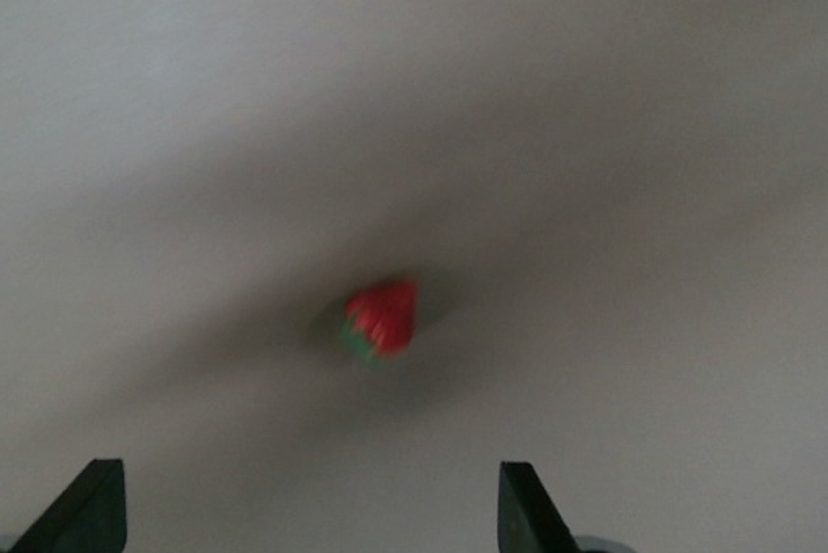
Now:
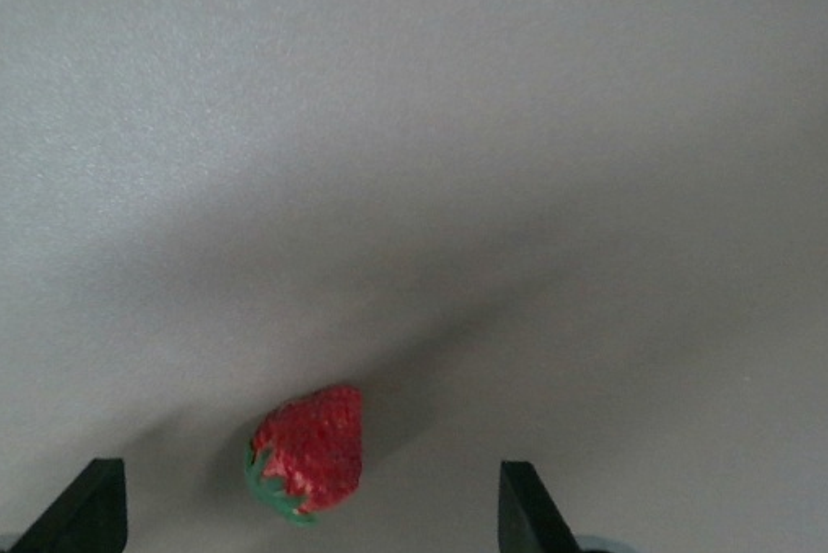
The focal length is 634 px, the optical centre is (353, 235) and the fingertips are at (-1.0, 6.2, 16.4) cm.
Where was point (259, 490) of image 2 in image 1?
[348, 338]
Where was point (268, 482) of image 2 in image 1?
[354, 334]
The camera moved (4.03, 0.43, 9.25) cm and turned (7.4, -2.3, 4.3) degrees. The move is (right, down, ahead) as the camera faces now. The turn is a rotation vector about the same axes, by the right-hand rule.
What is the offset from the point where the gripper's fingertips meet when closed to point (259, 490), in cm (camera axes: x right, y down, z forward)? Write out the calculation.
Match in image 1: (348, 338)
Lens distortion: small
With the camera's turn undone = (348, 338) rotated by (-7.4, 2.3, -4.3) degrees = (385, 423)
Parallax in x = 385 - 259 = 126 px
Pixels from centre = 385 - 353 = 32 px
Depth = (focal length × move right - pixels from centre × move ahead) / parallax = (634 × 4.03 - 32 × 9.25) / 126 = (2555.02 - 296) / 126 = 2259.02 / 126 = 17.9 cm
Right of the camera = (x - centre x) × depth / focal length = (259 - 353) × 17.9 / 634 = -2.7 cm
Down from the camera = (y - centre y) × depth / focal length = (490 - 235) × 17.9 / 634 = 7.2 cm
Offset = (right, down, depth) - fingertips = (-2.7, 7.2, 17.9) - (-1.0, 6.2, 16.4) = (-1.7, 1.0, 1.5) cm
Between the fingers? maybe
